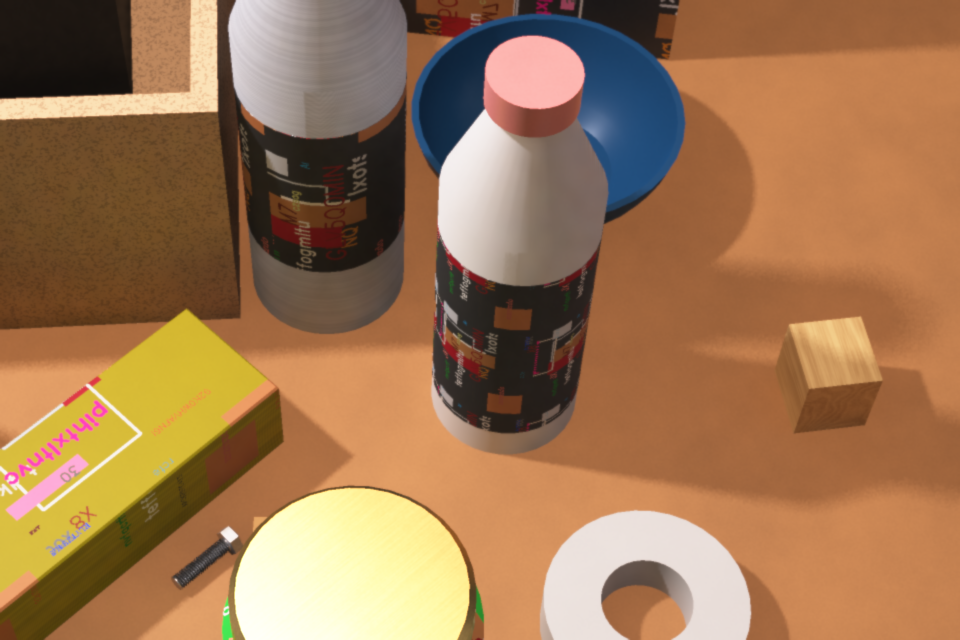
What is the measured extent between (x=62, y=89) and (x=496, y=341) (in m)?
0.24

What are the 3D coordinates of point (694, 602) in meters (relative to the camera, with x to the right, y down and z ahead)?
(0.074, 0.097, 0.622)

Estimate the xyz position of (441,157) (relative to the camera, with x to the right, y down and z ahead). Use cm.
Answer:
(-1.6, -6.6, 73.4)

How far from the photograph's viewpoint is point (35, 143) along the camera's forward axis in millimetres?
613

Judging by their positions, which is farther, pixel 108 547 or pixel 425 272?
pixel 425 272

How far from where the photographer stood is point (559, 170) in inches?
22.13

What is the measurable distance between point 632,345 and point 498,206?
0.16 metres

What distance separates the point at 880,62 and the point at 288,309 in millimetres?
294

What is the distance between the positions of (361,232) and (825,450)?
0.19 metres

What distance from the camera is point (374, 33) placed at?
1.933 ft

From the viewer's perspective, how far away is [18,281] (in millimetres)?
675

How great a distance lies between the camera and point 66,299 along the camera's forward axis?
27.01 inches

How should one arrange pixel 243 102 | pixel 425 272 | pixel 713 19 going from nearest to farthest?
1. pixel 243 102
2. pixel 425 272
3. pixel 713 19

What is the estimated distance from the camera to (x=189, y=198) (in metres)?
0.64

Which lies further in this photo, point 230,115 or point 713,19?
point 713,19

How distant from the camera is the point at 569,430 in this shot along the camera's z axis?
0.68 m

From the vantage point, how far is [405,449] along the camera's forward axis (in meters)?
0.68
